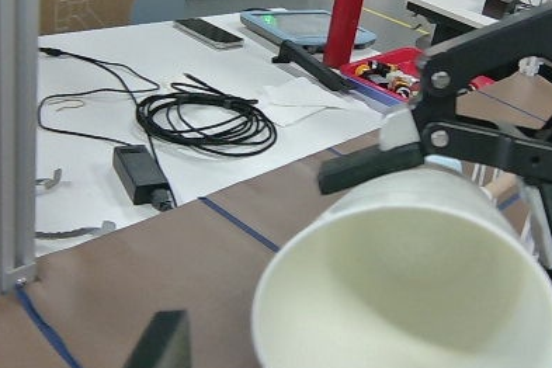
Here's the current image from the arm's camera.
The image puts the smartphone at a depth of 147.3 centimeters.
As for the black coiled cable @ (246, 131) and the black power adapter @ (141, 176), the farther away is the black coiled cable.
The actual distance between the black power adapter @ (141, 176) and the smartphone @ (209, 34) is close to 65.9 centimeters.
